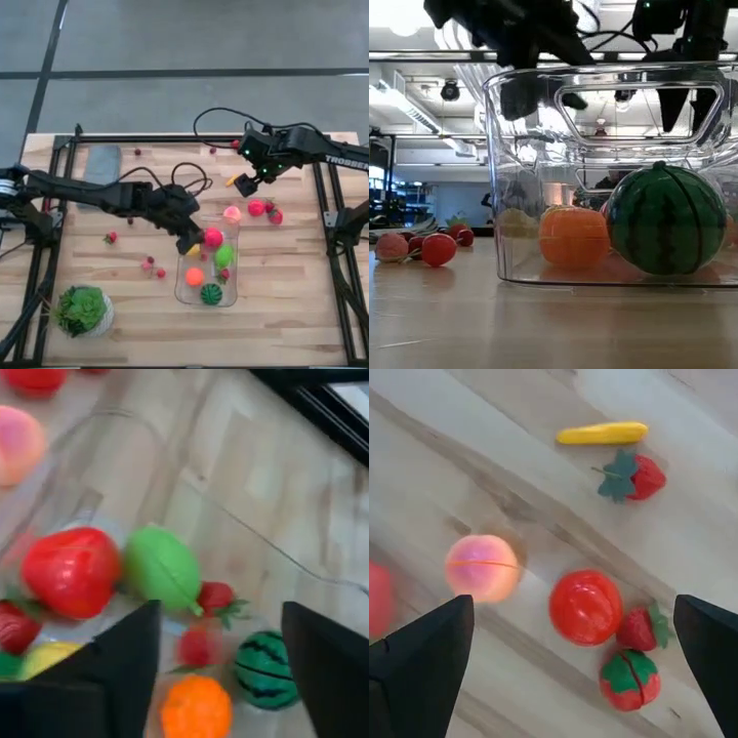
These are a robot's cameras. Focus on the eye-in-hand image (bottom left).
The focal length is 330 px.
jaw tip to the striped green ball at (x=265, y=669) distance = 0.16m
